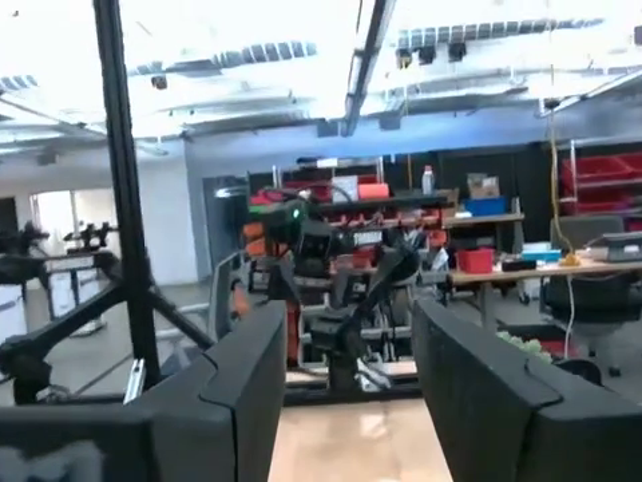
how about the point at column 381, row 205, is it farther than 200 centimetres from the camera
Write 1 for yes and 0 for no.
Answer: 1
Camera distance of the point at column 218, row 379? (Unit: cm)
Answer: 6.5 centimetres
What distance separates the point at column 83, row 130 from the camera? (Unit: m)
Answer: 4.763 metres
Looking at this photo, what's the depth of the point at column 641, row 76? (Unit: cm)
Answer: 475.3 centimetres
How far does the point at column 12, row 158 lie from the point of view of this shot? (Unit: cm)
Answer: 472.1 centimetres
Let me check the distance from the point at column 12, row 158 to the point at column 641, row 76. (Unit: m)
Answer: 6.974 metres
